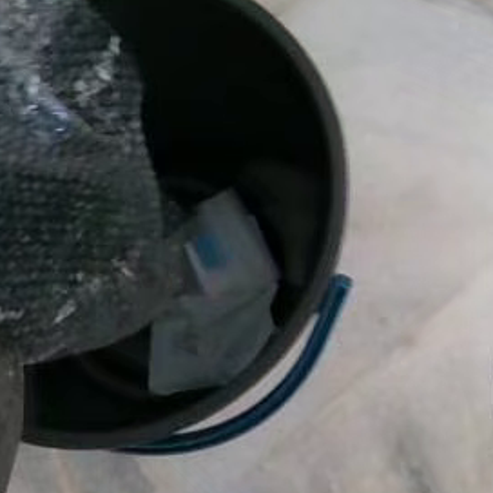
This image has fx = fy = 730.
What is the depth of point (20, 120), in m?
0.441
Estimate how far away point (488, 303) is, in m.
0.629
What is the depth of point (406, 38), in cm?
68.3
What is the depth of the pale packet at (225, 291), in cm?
63.4
